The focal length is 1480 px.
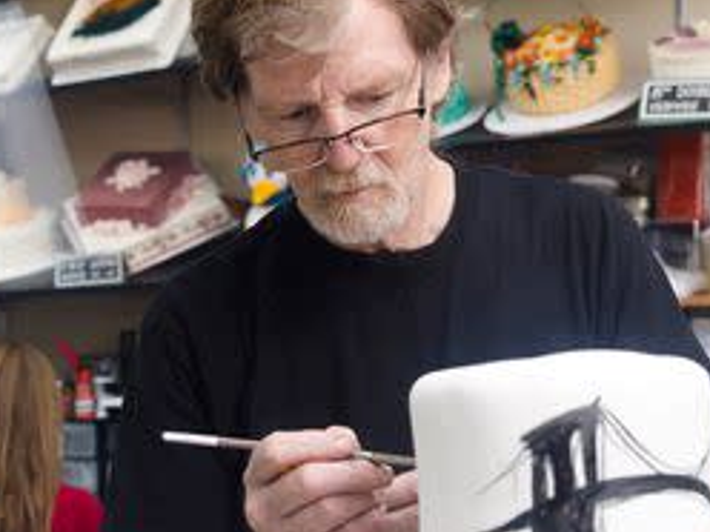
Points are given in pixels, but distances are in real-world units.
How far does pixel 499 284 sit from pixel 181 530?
419mm

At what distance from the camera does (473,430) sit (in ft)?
3.14

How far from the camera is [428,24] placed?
1530 millimetres

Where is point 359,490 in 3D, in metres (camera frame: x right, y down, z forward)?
(0.00, 0.16, 1.09)

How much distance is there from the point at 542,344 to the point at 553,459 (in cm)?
62

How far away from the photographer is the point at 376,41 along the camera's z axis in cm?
146

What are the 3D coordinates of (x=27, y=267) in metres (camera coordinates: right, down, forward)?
(-0.83, 0.00, 3.65)

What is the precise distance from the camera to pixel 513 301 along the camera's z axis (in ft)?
5.12

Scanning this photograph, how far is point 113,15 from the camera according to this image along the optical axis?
3.59 m

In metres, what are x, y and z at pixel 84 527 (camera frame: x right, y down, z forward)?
(-0.60, 0.58, 3.22)

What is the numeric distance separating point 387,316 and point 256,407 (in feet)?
0.56

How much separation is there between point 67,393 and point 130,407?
236 centimetres

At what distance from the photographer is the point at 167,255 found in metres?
3.59

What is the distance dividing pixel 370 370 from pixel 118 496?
11.9 inches

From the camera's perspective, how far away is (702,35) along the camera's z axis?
3.07 meters

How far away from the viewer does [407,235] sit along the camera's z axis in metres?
1.58

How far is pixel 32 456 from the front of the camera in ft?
10.3
